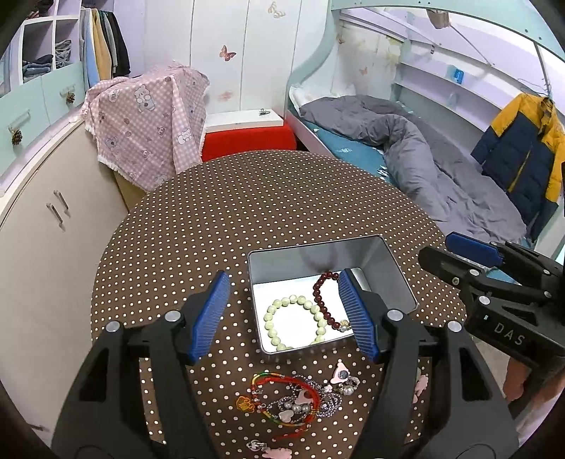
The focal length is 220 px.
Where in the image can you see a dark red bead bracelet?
(320, 300)

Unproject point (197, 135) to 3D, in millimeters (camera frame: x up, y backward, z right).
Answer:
(519, -1214, -535)

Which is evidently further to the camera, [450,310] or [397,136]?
[397,136]

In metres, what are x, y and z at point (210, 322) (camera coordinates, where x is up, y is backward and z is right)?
(-0.044, -0.082, -0.032)

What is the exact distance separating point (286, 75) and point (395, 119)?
95.6 centimetres

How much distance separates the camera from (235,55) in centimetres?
122.6

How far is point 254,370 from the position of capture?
0.17 m

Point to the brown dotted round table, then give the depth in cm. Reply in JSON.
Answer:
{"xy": [230, 212], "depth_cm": 31.5}

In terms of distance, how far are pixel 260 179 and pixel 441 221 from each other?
2.068 ft

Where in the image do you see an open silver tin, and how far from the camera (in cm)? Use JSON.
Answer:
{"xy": [318, 256], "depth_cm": 21.8}

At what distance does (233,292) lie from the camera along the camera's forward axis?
0.23 meters

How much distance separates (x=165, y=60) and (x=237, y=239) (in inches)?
62.15

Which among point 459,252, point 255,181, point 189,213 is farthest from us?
point 255,181

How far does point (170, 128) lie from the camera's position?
0.82m

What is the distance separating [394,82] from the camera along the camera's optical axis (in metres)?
1.66

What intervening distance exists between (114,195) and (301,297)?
1196mm

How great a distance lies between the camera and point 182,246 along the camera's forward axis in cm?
26.3

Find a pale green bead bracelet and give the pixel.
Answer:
(269, 323)

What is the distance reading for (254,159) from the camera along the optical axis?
0.42 metres

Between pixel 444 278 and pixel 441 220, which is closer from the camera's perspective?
pixel 444 278

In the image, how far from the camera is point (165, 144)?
2.832 ft
